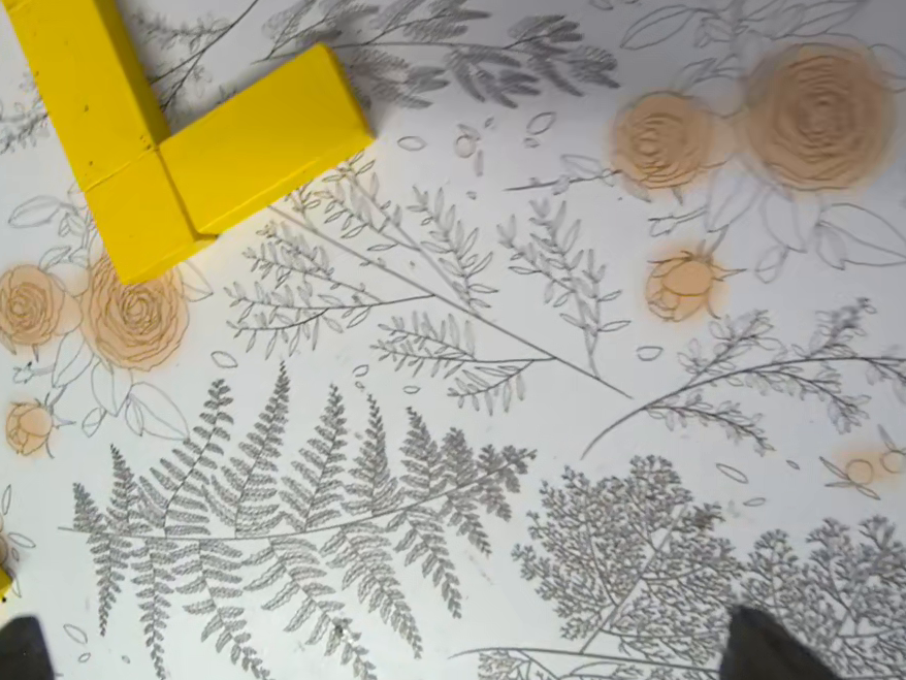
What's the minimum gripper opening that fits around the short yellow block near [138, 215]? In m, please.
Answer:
0.028 m.
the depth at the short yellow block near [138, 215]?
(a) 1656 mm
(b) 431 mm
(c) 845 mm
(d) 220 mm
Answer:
d
